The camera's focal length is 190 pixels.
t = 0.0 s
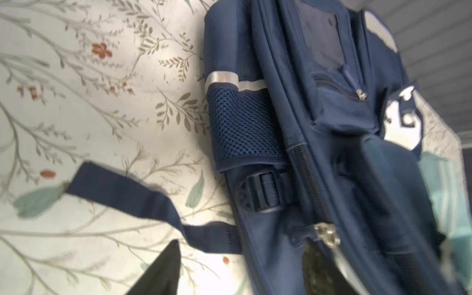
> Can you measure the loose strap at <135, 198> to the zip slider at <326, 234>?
15.0 cm.
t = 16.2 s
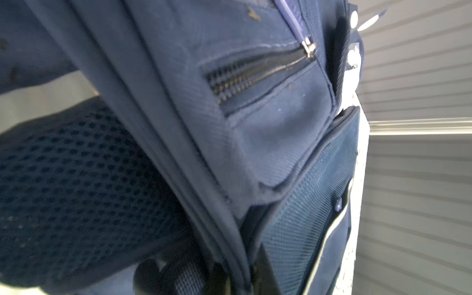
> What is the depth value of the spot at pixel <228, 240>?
7.5 cm.
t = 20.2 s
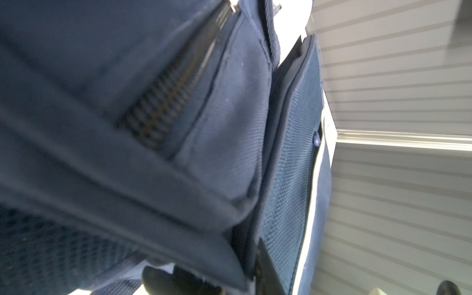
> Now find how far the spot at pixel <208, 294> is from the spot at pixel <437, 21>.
59.3 cm.
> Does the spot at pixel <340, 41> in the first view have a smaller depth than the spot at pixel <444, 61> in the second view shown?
Yes.
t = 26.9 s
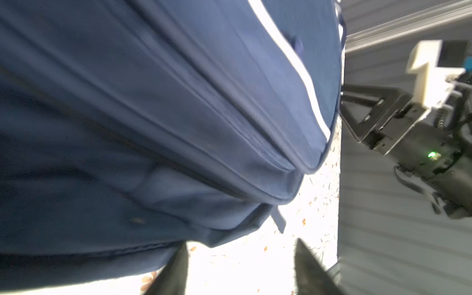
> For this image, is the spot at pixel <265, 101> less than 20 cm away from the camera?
Yes.
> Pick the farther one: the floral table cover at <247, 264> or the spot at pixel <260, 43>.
The floral table cover at <247, 264>.
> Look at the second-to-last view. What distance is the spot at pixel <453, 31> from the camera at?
36.7 cm.
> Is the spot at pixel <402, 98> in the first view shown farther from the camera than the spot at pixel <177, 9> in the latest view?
Yes.
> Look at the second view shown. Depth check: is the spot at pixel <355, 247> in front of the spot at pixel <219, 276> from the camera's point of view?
No.
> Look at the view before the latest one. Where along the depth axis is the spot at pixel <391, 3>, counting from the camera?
37.0 cm.
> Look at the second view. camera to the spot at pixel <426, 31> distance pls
38.9 cm.
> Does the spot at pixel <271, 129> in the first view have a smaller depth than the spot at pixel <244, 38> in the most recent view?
No.
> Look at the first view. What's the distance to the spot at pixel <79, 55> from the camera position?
15.6 cm.
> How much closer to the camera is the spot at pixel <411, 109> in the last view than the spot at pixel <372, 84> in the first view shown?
3.7 cm.
